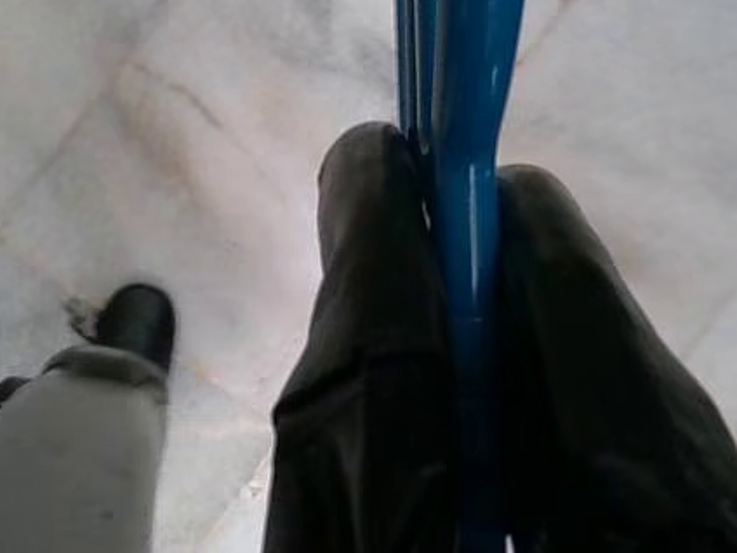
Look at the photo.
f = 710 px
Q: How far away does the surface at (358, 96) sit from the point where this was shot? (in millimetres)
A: around 637 mm
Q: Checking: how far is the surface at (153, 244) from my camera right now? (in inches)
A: around 24.3 in
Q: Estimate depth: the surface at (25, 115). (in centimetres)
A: around 58.6 cm
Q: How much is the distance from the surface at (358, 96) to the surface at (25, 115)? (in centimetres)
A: around 29.2 cm
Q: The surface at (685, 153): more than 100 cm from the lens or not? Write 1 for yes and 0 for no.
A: 0
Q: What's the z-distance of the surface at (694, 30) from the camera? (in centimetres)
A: around 69.6 cm
